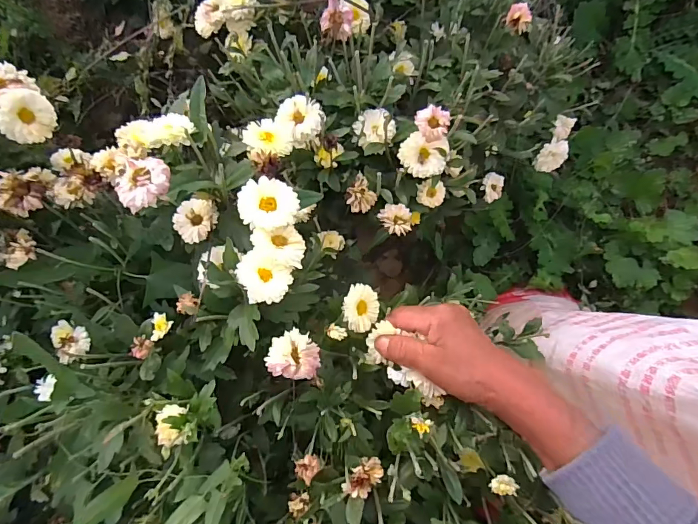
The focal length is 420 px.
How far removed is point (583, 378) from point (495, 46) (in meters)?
0.356

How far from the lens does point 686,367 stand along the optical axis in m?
0.336

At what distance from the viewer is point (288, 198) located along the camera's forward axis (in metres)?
0.330

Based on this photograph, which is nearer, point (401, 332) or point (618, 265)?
point (401, 332)

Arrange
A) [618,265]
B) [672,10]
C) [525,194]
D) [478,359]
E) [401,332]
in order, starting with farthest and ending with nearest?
[672,10] → [525,194] → [618,265] → [401,332] → [478,359]

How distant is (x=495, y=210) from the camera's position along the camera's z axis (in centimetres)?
69.5

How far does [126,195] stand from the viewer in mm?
292

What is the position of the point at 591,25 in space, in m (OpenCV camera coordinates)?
(0.469, -0.459, 0.831)

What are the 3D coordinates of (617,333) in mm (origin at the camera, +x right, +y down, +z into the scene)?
(252, 68, 405)

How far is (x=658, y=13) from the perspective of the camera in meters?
0.806

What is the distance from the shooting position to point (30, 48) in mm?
765

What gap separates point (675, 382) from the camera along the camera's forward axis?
1.063ft

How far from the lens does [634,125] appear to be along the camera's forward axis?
0.854 metres

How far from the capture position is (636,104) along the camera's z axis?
85.5cm

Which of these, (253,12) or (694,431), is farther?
(253,12)

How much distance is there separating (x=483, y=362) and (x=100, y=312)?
1.036ft

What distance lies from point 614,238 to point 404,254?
1.101 feet

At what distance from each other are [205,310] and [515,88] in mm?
405

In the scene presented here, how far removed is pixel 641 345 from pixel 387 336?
22.3cm

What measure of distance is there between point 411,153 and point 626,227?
1.584ft

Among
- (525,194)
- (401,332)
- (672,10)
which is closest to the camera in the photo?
(401,332)

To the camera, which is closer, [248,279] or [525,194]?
[248,279]

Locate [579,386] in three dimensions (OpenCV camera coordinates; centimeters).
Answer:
(22.1, 12.0, 41.3)
